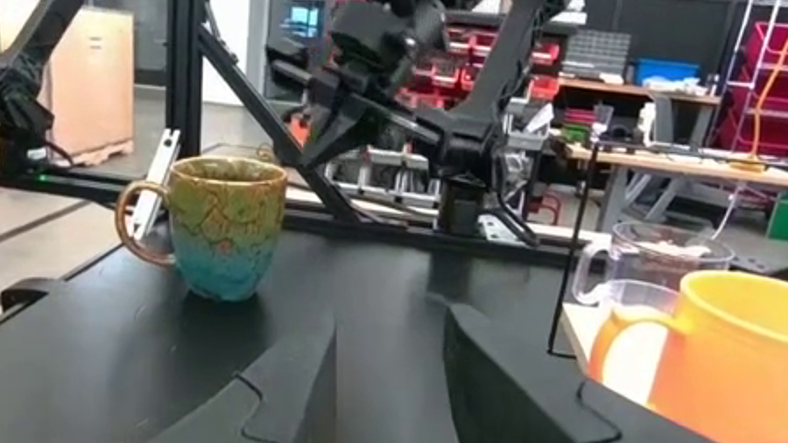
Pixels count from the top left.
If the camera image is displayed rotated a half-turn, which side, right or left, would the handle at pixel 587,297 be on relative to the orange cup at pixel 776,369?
right
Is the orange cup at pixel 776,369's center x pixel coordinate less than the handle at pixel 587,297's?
no
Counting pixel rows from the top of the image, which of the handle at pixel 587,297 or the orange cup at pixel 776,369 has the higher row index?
the orange cup
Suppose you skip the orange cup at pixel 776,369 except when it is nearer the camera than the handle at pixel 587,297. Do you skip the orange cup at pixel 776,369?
no
